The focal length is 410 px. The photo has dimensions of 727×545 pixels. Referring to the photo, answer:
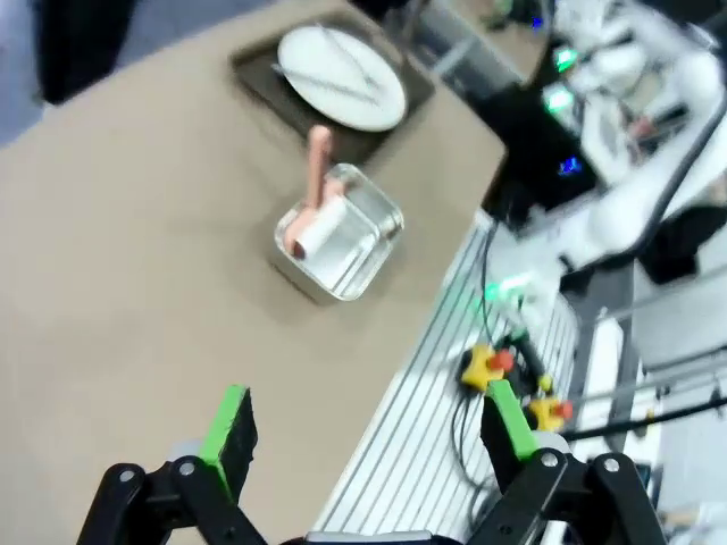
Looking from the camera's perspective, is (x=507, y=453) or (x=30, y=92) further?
(x=30, y=92)

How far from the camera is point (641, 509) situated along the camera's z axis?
0.07m

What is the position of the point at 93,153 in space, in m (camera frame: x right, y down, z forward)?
(-0.332, -0.155, 0.420)

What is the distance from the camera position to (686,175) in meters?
0.53

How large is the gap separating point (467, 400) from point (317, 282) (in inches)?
18.24

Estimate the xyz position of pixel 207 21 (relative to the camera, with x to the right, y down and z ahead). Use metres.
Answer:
(-0.748, -1.248, 1.631)

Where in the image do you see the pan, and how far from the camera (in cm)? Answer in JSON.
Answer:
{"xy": [342, 233], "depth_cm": 57.7}

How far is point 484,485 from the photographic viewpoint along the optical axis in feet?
2.35

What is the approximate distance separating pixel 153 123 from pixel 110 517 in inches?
20.92

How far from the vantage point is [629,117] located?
2.32 m

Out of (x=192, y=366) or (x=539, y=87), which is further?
(x=539, y=87)

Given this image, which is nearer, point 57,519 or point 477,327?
point 57,519

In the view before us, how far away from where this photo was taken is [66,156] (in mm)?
399

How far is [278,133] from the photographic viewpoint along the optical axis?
58.4 cm

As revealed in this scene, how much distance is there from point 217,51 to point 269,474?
2.043ft

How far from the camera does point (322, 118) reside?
639mm

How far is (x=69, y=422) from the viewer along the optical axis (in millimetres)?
320

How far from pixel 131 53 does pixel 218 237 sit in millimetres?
1475
